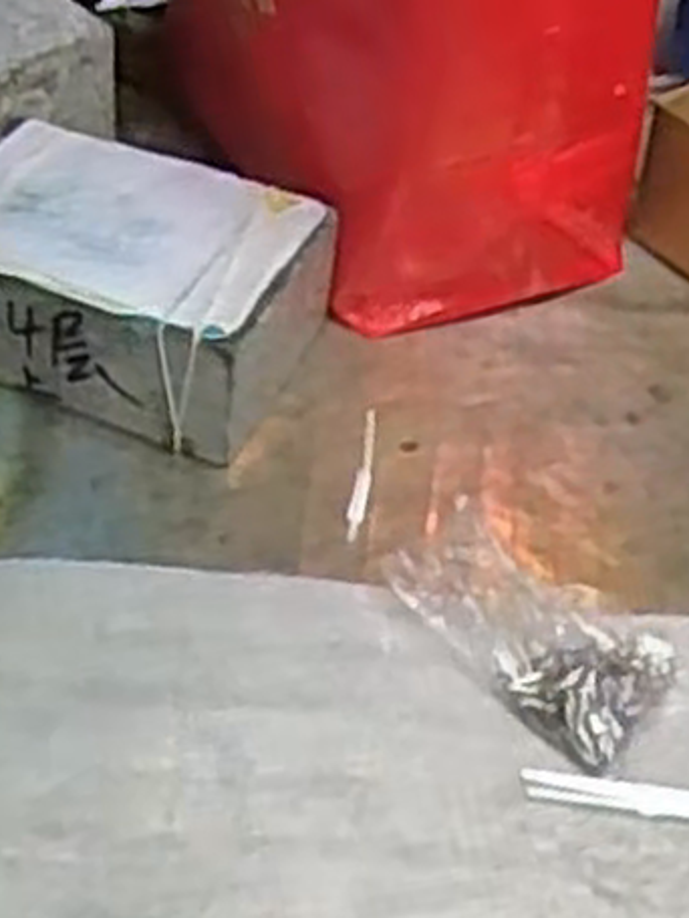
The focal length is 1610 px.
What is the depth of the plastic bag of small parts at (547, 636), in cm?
53.6
